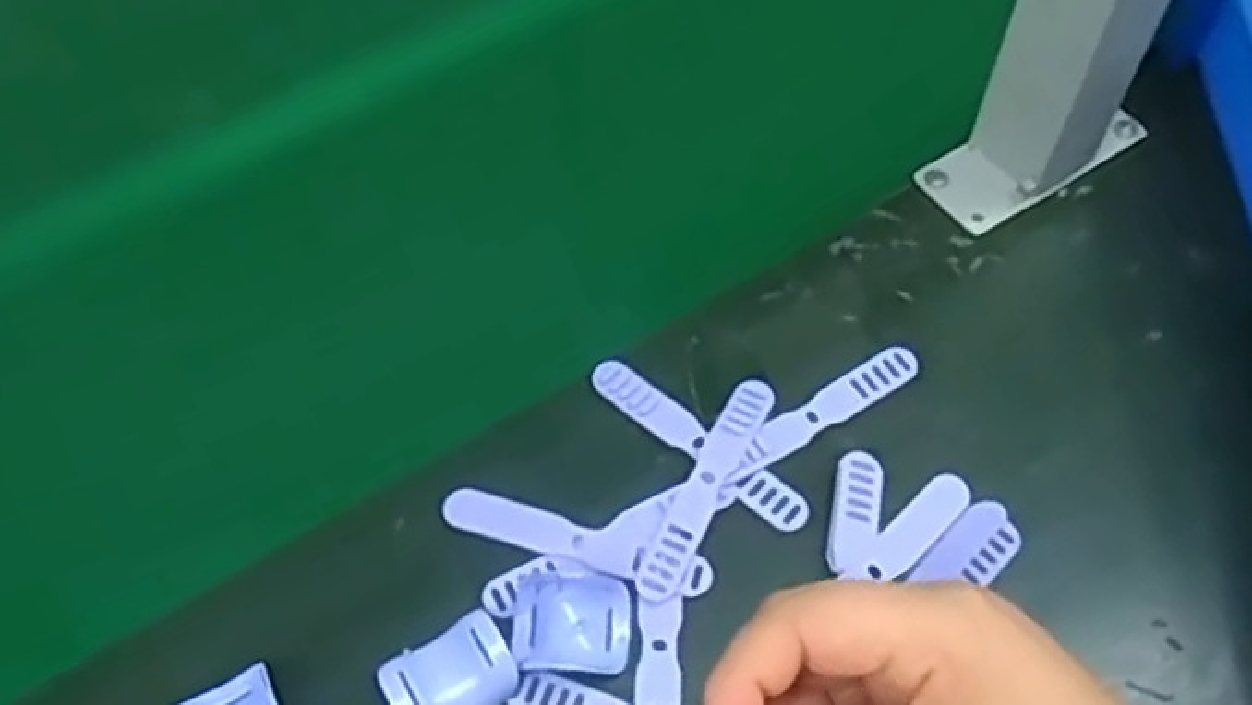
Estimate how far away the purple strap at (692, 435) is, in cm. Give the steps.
Opposite edges: (596, 366), (805, 525)
Physical span ≈ 9.4 cm
Span in the image = √((805 - 596)² + (525 - 366)²) = 263 px
Focal length ≈ 1160 px
Distance from the camera = focal length · physical span / span in the image = 1160 · 9.4 / 263 = 41.5 cm
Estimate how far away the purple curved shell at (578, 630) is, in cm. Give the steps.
Opposite edges: (513, 623), (631, 623)
Physical span ≈ 3.8 cm
Span in the image = 631 - 513 = 118 px
Distance from the camera = focal length · physical span / span in the image = 1160 · 3.8 / 118 = 37.4 cm
